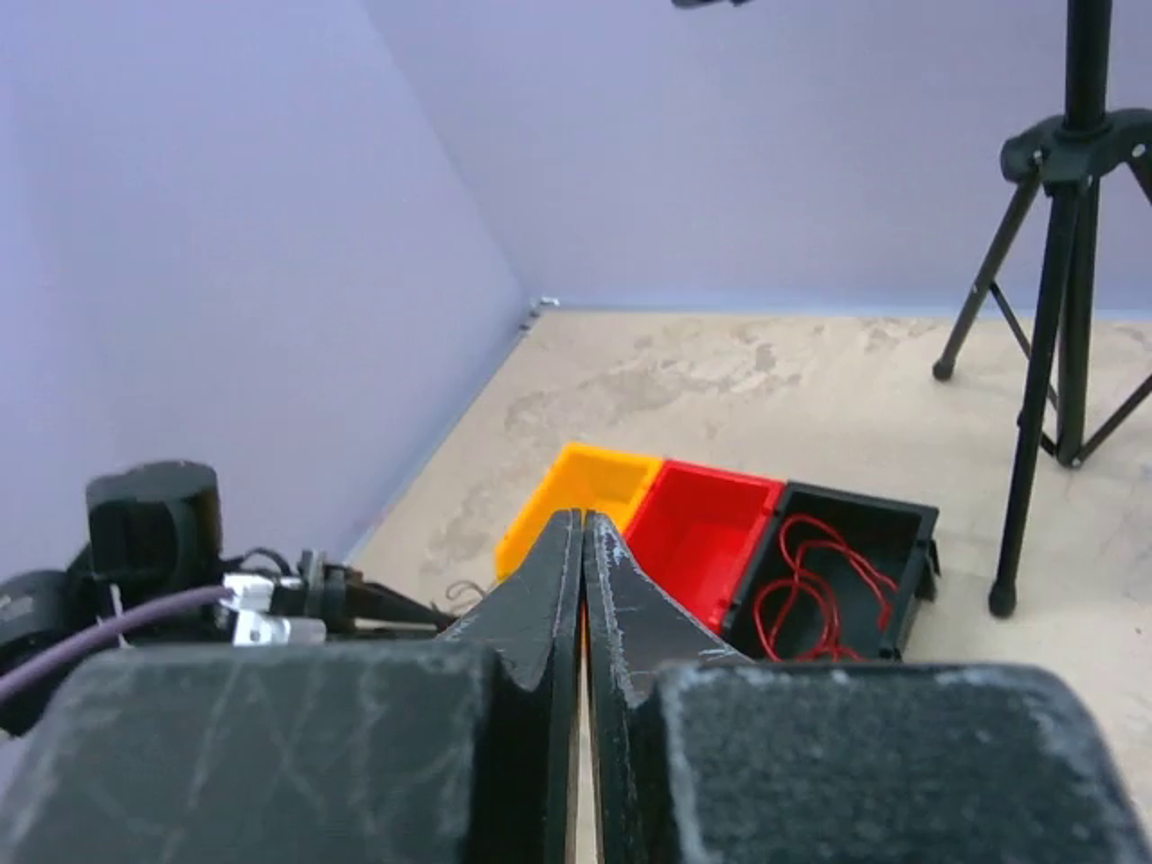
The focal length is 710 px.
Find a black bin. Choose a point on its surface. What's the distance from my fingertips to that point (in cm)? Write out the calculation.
Where the fingertips would meet: pixel (583, 528), depth ≈ 14.9 cm
Black bin: pixel (886, 531), depth ≈ 55.7 cm
Forward = object depth − fingertip depth = 55.7 − 14.9 = 40.8 cm
Right of the fingertips ≈ 23.5 cm
Down from the fingertips ≈ 5.2 cm
Straight-line distance = √(forward² + right² + down²) = √(40.8² + 23.5² + 5.2²) = 47.4 cm
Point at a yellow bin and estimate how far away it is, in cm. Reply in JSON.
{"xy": [589, 477], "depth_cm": 74.8}
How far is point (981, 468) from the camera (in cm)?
61.1
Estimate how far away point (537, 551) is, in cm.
11.7
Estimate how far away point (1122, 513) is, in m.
0.538
